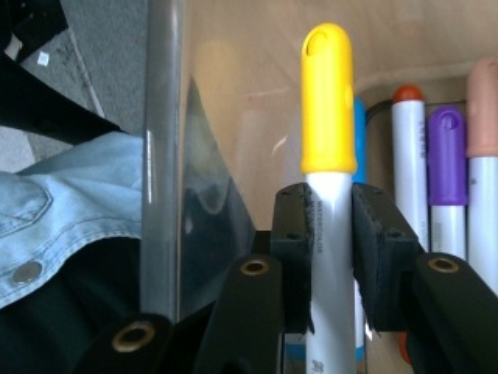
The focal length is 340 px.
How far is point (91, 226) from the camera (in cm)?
23.4
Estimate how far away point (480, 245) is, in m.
0.153
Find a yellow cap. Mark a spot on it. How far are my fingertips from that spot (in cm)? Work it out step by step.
Where the fingertips would meet: pixel (328, 206), depth ≈ 11.2 cm
Yellow cap: pixel (327, 114), depth ≈ 10.8 cm
Ahead = object depth − fingertip depth = 10.8 − 11.2 = -0.4 cm
Right of the fingertips ≈ 0.0 cm
Down from the fingertips ≈ -3.0 cm
Total distance = √(ahead² + right² + down²) = √((-0.4)² + 0.0² + (-3.0)²) = 3.0 cm
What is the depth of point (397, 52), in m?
0.186
